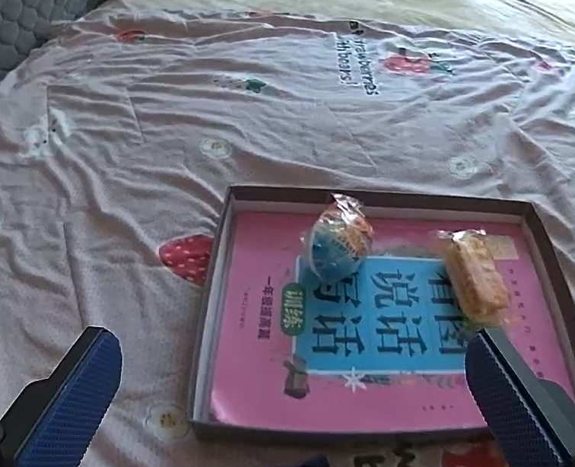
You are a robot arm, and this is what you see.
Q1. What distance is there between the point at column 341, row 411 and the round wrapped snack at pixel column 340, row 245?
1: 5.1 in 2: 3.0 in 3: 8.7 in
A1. 1: 5.1 in

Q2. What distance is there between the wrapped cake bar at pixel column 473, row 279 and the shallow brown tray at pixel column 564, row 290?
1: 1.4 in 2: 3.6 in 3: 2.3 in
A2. 2: 3.6 in

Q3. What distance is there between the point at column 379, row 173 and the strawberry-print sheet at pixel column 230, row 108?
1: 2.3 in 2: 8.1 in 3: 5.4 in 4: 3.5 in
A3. 2: 8.1 in

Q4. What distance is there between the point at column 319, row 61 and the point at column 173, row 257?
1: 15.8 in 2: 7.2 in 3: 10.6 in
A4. 1: 15.8 in

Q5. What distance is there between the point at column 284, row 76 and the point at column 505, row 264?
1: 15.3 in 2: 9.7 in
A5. 1: 15.3 in

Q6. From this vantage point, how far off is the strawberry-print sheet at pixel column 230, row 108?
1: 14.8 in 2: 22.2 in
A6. 2: 22.2 in

